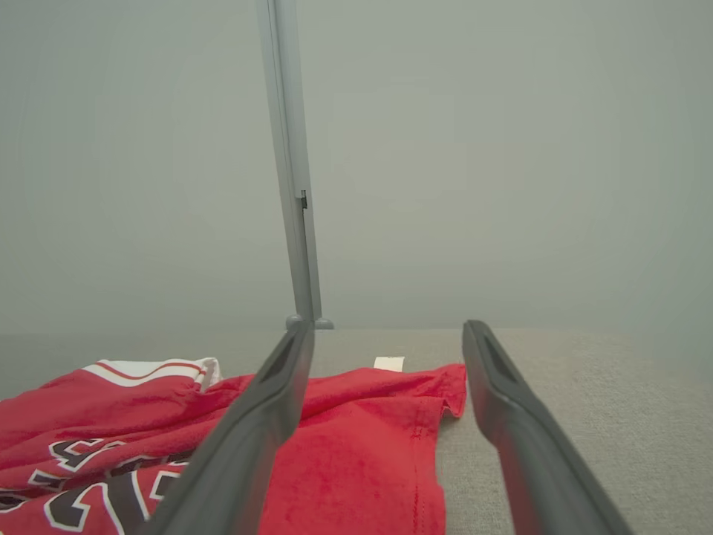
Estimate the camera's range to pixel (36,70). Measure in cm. 69.6 centimeters
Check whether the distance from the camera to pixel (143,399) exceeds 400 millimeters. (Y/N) N
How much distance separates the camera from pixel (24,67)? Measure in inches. 27.4 inches
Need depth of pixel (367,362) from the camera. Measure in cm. 37.2 centimeters
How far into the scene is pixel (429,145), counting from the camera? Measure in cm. 65.7 centimeters
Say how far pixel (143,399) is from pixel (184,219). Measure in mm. 563 millimeters
